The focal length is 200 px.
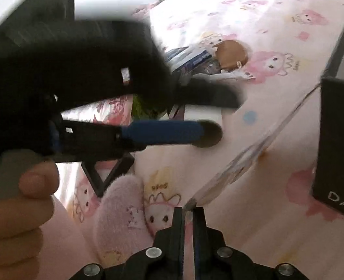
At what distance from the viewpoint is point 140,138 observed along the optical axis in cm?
13.2

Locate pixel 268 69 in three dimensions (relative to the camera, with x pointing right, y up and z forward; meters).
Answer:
(0.111, 0.085, 0.206)

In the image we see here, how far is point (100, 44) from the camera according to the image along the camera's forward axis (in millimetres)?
57

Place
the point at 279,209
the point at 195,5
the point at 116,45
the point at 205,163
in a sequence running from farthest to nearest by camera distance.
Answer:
the point at 195,5 → the point at 205,163 → the point at 279,209 → the point at 116,45

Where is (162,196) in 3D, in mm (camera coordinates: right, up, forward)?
(-9, -50, 175)

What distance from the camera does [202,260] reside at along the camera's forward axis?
7.3 cm

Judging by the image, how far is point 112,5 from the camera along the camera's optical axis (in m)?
1.815

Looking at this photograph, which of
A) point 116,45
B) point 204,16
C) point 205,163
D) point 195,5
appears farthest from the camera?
point 195,5

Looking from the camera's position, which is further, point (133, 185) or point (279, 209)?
point (133, 185)

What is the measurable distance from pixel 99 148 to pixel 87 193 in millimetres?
145

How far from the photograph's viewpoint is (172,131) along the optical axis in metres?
0.138

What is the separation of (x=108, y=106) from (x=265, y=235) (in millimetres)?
293

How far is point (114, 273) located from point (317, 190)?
13.4 cm

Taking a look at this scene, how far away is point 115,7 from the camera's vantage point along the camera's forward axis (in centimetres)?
184.2

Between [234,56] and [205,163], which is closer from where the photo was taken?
[205,163]

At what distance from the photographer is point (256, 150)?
149mm

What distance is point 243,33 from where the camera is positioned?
30.1cm

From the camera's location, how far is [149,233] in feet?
0.531

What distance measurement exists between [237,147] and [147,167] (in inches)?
3.70

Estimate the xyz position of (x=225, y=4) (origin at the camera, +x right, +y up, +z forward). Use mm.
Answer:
(140, 386, 455)

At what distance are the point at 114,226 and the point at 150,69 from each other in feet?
0.496

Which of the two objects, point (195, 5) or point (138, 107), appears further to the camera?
point (195, 5)

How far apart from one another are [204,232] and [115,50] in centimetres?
8.9
